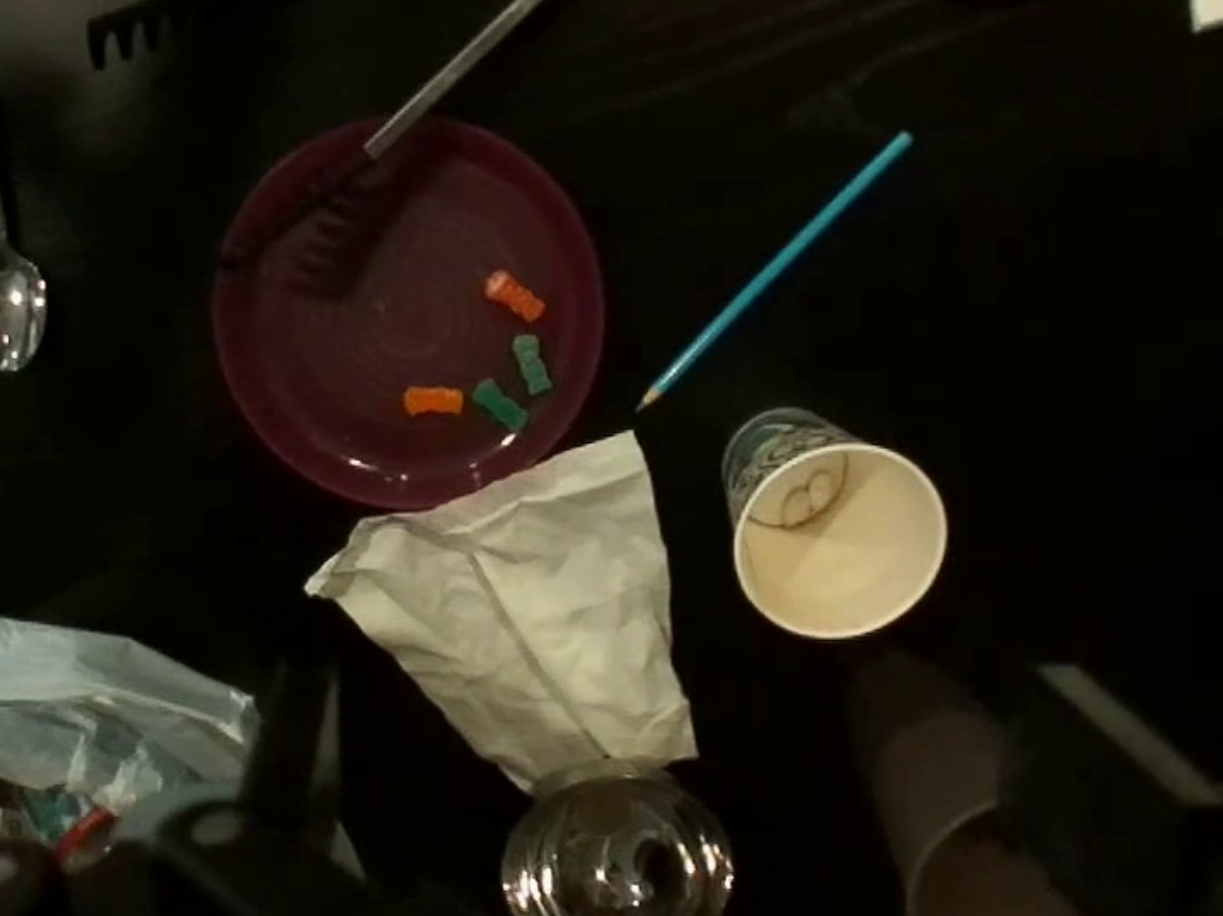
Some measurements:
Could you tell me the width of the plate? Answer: around 7.3 inches
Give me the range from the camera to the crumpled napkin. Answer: around 26.0 inches
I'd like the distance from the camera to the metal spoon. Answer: around 23.8 inches
